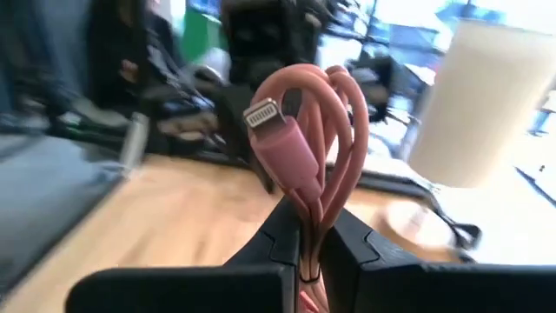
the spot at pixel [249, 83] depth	20.9 centimetres
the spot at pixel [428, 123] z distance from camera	47.1 centimetres
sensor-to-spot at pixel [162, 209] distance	56.6 centimetres
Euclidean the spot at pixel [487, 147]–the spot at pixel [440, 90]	11.3 centimetres
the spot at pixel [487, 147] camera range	43.4 centimetres
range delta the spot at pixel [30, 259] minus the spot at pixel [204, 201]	-17.9 centimetres
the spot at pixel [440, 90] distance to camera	44.6 centimetres
